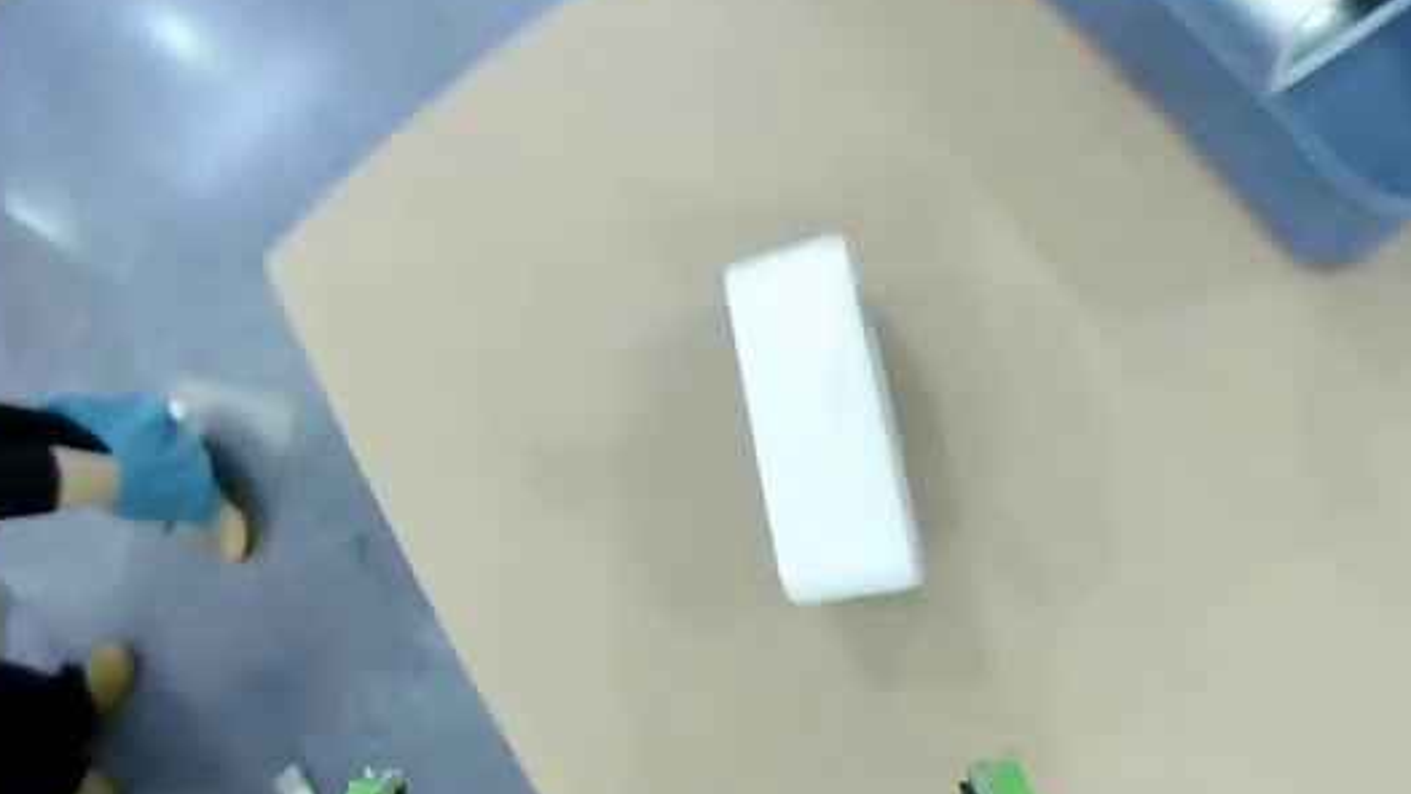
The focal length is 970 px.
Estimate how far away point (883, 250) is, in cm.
41.3
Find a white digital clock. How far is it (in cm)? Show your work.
Pixel: (819, 422)
Edge pixels: (789, 248), (856, 595)
Size in the image = √((856 - 789)² + (595 - 248)²) = 353 px
Real size ≈ 13.2 cm
Distance = focal length × real size / size in the image = 970 × 13.2 / 353 = 36.3 cm
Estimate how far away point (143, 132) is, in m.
1.815
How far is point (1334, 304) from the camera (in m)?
0.350
